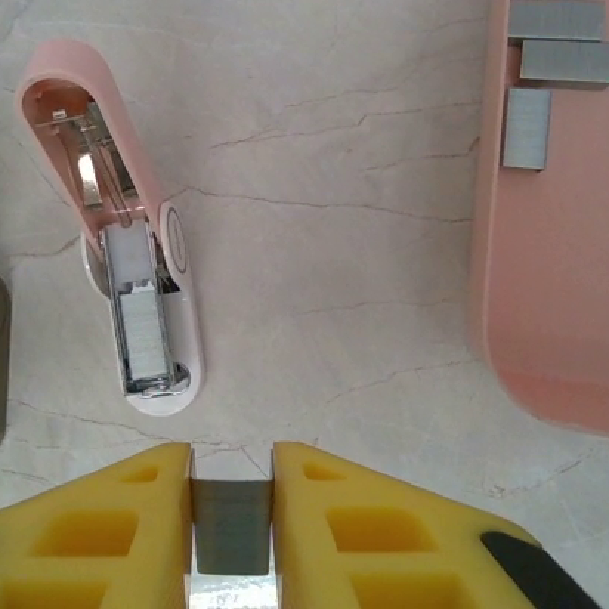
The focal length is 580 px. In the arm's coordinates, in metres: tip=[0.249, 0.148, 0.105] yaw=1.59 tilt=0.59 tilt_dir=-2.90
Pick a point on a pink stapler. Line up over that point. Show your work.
Pink stapler: at (130, 269)
Where the gripper would land: (230, 475)
Gap right in the picture ≈ -0.040 m
Gap up in the picture ≈ 0.041 m
Picture right, in the arm's axes = (cos(yaw), sin(yaw)) = (cos(1.59), sin(1.59)) = (-0.019, 1.000)
Picture up, in the arm's axes = (-sin(yaw), cos(yaw)) = (-1.000, -0.019)
Move = gap right × picture right + gap up × picture up = -0.040 × (-0.019, 1.000) + 0.041 × (-1.000, -0.019) = (-0.040, -0.041) m
Goal = tip + move = (0.249, 0.148) + (-0.040, -0.041) = (0.209, 0.107) m
Length of the move = √((-0.040)² + (-0.041)²) = 0.057 m
Lined up before moving (within 0.02 m)? 0.057 ≥ 0.02, so no
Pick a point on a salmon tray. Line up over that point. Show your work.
Salmon tray: at (597, 283)
Where the gripper would land: (230, 475)
Gap right in the picture ≈ 0.098 m
Gap up in the picture ≈ 0.034 m
Picture right, in the arm's axes = (cos(yaw), sin(yaw)) = (cos(1.59), sin(1.59)) = (-0.019, 1.000)
Picture up, in the arm's axes = (-sin(yaw), cos(yaw)) = (-1.000, -0.019)
Move = gap right × picture right + gap up × picture up = 0.098 × (-0.019, 1.000) + 0.034 × (-1.000, -0.019) = (-0.036, 0.097) m
Goal = tip + move = (0.249, 0.148) + (-0.036, 0.097) = (0.213, 0.245) m
Length of the move = √((-0.036)² + 0.097²) = 0.103 m
Lined up before moving (within 0.02 m)? 0.103 ≥ 0.02, so no
